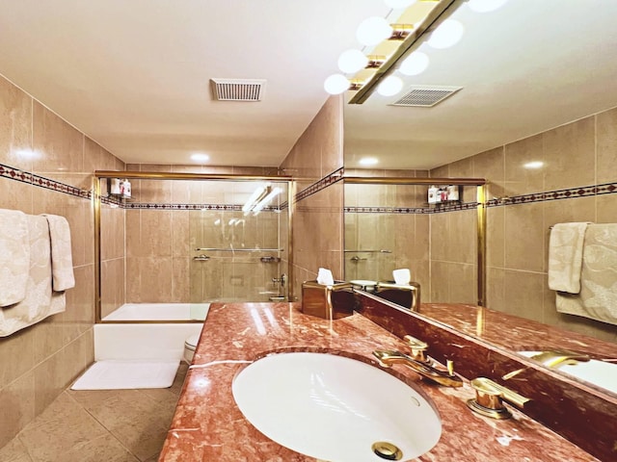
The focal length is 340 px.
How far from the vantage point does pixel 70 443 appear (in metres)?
1.95

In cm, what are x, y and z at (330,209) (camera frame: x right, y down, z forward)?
(13, -13, 205)

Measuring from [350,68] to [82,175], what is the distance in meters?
2.50

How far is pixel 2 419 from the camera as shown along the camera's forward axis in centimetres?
187

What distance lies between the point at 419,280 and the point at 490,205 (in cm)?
43

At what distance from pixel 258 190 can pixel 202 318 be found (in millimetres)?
1359

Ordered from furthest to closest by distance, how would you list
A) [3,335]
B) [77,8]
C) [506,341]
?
[3,335] → [77,8] → [506,341]

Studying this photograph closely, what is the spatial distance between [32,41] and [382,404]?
198cm

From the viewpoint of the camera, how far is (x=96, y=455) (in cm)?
185

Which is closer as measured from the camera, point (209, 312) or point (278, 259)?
point (209, 312)

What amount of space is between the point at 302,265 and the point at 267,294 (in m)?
0.75

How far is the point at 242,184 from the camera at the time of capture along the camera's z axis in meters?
3.52

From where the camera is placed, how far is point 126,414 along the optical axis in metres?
2.26

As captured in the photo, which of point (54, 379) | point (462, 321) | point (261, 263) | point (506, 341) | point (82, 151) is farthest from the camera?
point (261, 263)

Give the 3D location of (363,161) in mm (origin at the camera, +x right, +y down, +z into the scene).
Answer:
(248, -312, 1541)

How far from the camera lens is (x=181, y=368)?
3012mm

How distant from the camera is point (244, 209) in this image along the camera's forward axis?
11.5 ft

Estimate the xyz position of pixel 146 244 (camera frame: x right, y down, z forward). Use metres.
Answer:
(-1.87, 0.16, 3.97)

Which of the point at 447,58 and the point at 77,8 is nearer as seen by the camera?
the point at 447,58

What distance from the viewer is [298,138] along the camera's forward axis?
2.97 metres

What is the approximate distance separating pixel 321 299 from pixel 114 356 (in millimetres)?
2513

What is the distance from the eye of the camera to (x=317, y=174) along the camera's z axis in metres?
2.36

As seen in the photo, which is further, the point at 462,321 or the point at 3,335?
the point at 3,335
